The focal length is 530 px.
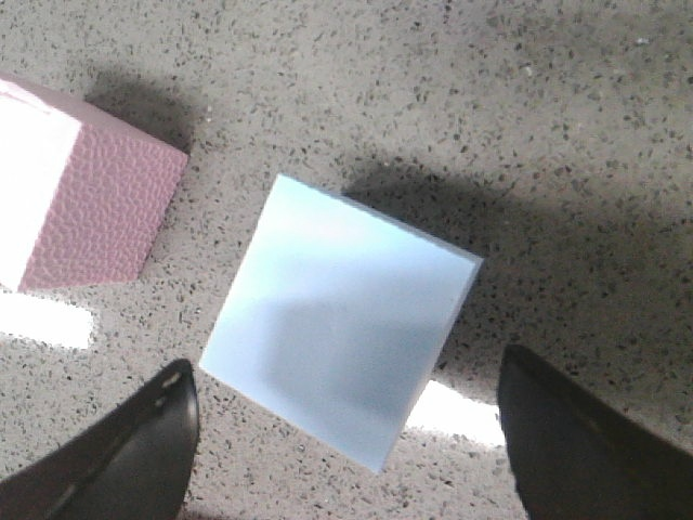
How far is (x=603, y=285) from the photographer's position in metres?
0.18

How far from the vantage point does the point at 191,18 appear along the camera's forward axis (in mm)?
225

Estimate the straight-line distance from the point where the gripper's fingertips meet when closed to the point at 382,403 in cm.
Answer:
2.3

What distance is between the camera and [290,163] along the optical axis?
0.21 metres

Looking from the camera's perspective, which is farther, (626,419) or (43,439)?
(43,439)

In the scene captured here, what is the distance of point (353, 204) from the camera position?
14.4 cm

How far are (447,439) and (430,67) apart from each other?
0.14 m

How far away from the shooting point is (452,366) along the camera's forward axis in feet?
0.64

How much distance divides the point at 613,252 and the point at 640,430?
0.11 metres

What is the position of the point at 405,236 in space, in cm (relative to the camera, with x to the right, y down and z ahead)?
(1.6, -0.3, 13.5)

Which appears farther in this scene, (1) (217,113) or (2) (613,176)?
(1) (217,113)

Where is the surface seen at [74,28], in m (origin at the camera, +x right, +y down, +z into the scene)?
(-0.120, -0.098, 0.241)

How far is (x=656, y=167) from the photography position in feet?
0.58

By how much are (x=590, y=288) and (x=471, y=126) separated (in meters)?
0.07

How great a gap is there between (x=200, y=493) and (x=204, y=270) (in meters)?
0.09

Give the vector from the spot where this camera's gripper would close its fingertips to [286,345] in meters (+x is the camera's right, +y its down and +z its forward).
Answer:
(-0.018, -0.006, 0.027)

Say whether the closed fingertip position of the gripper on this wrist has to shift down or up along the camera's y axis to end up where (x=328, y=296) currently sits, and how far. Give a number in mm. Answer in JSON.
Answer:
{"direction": "up", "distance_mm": 19}

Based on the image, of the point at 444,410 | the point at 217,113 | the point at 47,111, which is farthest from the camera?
the point at 217,113

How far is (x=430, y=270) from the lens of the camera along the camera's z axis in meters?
0.13

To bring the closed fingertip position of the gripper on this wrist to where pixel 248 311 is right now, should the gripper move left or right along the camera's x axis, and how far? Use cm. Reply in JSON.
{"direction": "left", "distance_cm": 2.9}

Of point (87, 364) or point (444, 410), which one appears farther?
point (87, 364)

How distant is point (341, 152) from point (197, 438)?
123mm

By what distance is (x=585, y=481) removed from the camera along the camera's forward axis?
8.1 centimetres

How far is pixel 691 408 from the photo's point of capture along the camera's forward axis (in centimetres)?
17.3

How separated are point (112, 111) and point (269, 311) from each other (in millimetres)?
143

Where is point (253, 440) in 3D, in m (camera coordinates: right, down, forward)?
(-0.036, 0.078, 0.216)

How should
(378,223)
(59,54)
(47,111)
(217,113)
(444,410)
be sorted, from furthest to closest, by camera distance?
(59,54) → (217,113) → (444,410) → (47,111) → (378,223)
